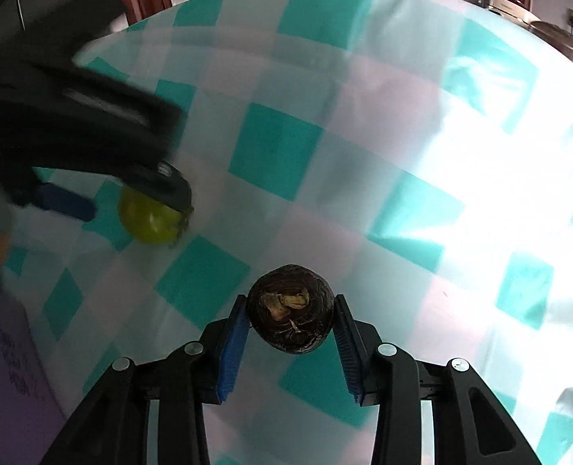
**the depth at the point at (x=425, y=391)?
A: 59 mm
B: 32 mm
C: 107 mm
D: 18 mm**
A

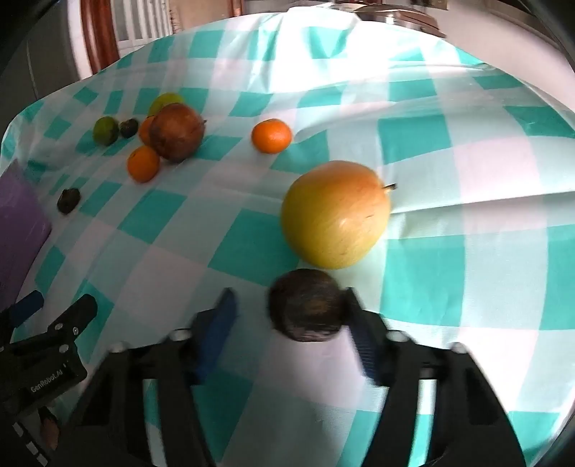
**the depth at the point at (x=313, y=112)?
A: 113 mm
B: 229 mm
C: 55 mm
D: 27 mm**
B

